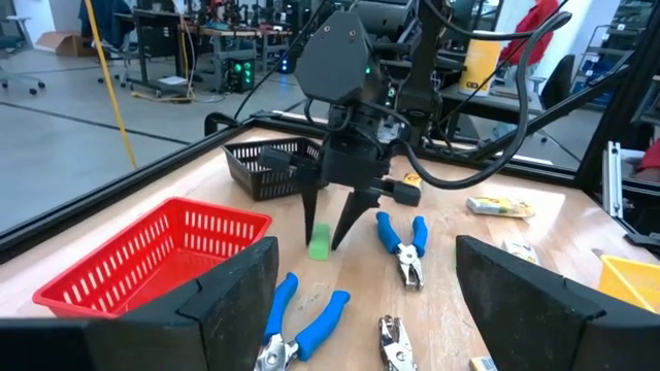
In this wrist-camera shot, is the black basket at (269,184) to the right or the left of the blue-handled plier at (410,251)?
left
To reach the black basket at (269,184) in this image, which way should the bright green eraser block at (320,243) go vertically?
up
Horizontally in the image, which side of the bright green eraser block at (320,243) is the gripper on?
right
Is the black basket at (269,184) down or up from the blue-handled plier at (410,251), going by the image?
up
